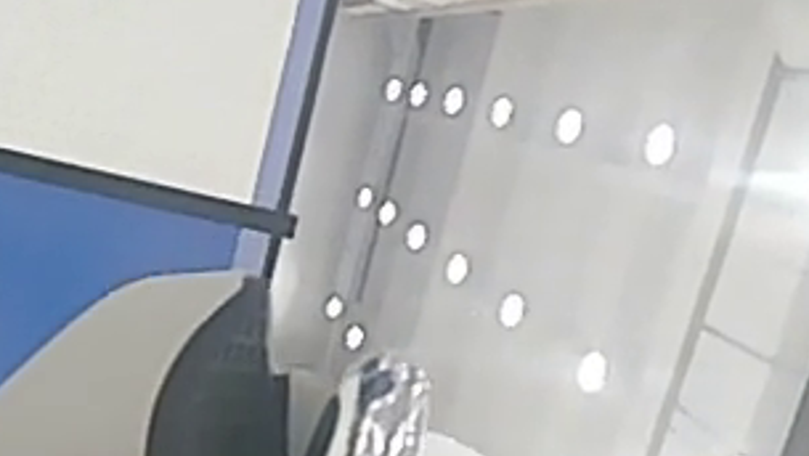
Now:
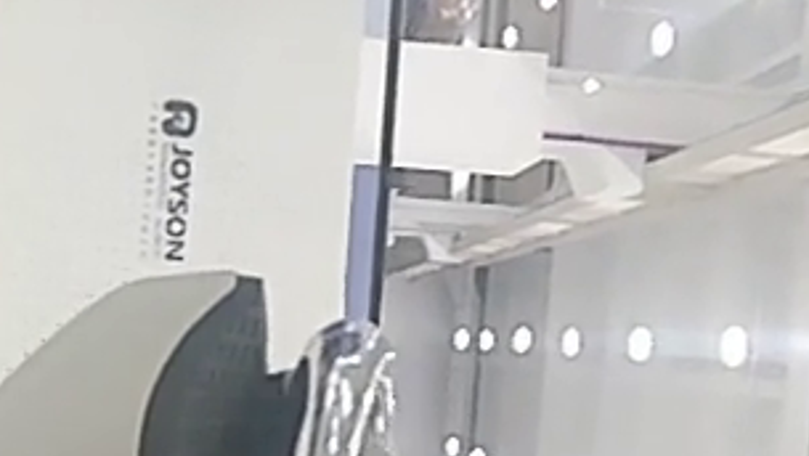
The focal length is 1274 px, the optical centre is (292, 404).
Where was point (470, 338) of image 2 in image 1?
[402, 89]
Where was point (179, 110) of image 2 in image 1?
out of view
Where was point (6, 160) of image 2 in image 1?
out of view
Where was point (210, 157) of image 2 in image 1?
out of view
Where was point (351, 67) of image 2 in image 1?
out of view
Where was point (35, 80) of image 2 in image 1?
out of view
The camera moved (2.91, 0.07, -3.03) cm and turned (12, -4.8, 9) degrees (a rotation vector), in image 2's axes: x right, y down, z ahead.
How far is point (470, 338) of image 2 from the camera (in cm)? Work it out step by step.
Match in image 1: (402, 89)
Lens distortion: small
Corrected for the turn = (402, 89) rotated by (-12, 4.8, -9) degrees = (476, 338)
Shift in x = 476 - 470 = 6 px, too small to triangulate
Estimated depth ≈ 875.1 cm
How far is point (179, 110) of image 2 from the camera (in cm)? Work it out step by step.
Match in image 1: out of view, so can't triangulate
Estimated depth ≈ 311.2 cm
